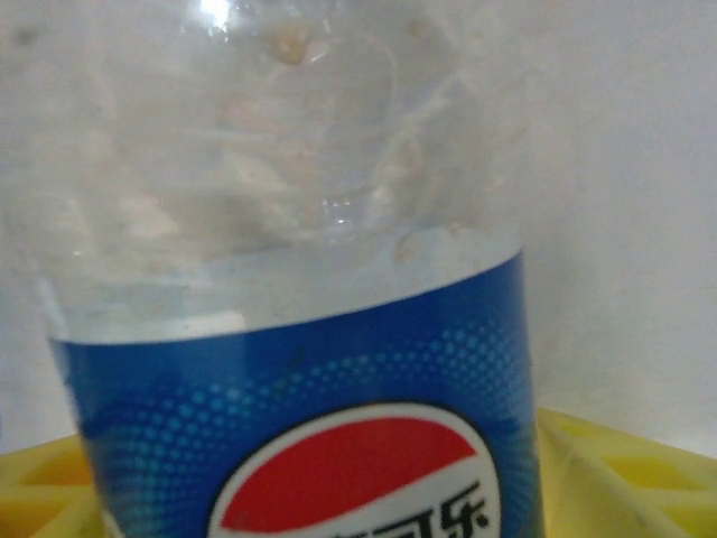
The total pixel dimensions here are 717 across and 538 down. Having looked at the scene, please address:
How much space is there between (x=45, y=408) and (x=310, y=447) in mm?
92

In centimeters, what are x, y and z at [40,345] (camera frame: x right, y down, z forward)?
(-7.7, 1.9, 10.6)

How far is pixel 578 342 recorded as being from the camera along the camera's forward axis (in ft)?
0.357

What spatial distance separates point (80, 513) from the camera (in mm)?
55

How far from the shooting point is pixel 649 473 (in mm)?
70

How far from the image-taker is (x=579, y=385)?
0.112 metres

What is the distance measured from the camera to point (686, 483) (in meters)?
0.064

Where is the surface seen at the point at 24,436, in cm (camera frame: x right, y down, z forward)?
(-8.8, 4.4, 11.5)

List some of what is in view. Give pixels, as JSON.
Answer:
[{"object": "clear pepsi bottle", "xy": [303, 336]}]

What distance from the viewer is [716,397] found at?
10.8cm

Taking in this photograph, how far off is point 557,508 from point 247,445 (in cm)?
5.5

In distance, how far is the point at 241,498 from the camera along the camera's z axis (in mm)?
54

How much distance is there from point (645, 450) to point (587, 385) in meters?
0.041

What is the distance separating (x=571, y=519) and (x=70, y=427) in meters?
0.115

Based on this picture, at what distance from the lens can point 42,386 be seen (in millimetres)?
108
